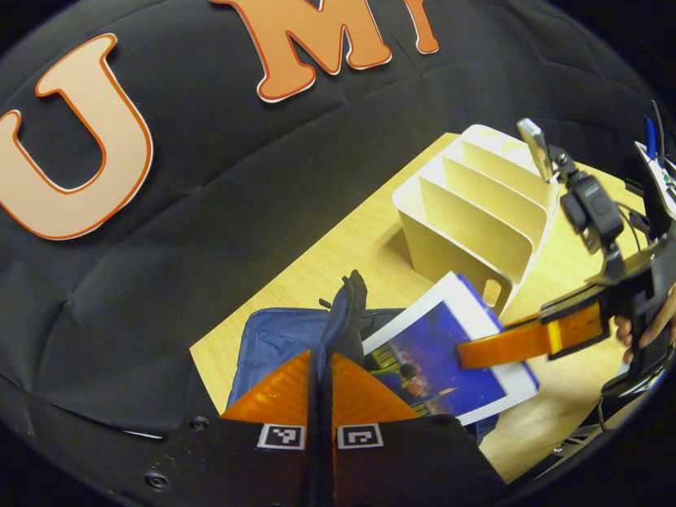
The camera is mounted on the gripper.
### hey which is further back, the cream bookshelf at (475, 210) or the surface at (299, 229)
The surface at (299, 229), I'd say.

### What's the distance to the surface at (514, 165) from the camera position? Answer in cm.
Looks like 43.2 cm.

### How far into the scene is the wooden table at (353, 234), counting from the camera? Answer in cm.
That's 60.5 cm.

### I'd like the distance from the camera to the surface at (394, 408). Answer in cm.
Its depth is about 8.4 cm.

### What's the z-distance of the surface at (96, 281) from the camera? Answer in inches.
That's 11.8 in.

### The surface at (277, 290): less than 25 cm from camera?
No.

